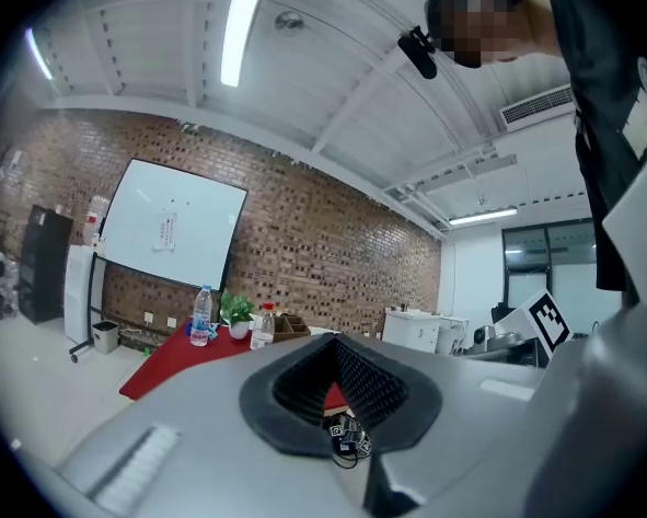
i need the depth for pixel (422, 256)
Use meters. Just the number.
2.960

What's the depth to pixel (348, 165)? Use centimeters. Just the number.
238.1

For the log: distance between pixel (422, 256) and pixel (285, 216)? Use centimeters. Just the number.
268.5

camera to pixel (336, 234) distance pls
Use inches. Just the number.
83.0

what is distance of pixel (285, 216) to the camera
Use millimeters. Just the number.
1819

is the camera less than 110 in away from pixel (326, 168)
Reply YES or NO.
YES

